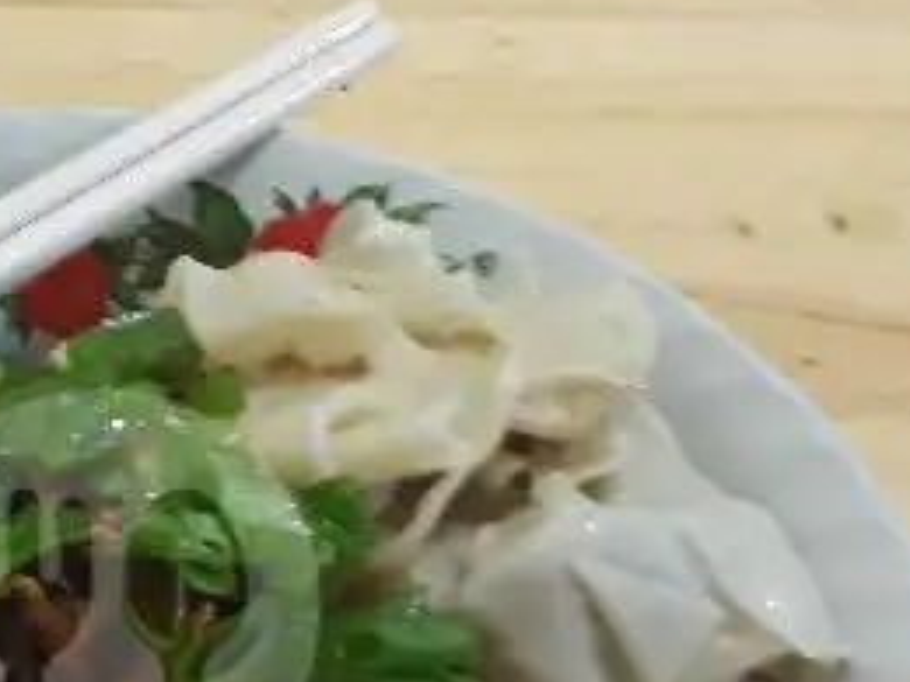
Which is closest to the camera between point (334, 571) and point (894, 201)? Point (334, 571) is nearer.
the depth at the dumpling at (411, 354)? Answer in cm. Close to 47.2 cm.
is the camera less than 90 cm away from point (22, 673)
Write 1 for yes and 0 for no. 1
